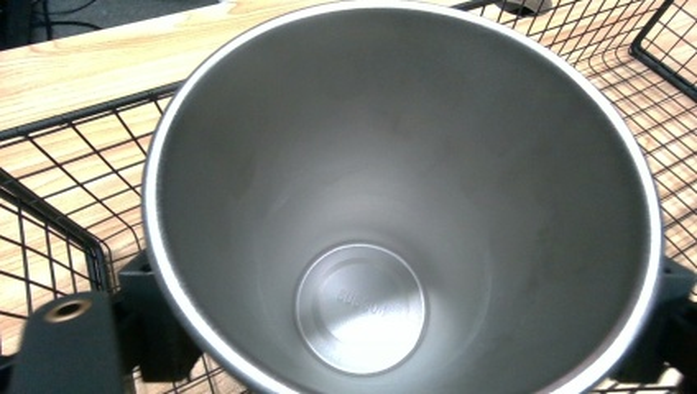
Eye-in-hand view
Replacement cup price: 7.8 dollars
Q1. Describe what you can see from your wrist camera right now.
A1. A large, empty stainless steel cup fills most of the view, seen from above so that its inside and round base are visible. Behind it is a black wire basket on a light wooden surface. Dark gripper parts show at the lower left and right edges.

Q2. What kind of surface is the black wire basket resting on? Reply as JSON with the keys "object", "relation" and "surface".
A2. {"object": "black wire basket", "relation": "on", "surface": "light wooden surface"}

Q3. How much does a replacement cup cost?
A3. A replacement cup costs 7.8 dollars.

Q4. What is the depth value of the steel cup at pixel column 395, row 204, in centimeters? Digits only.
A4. 12.3

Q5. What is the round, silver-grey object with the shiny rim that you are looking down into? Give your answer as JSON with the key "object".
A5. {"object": "stainless steel cup"}

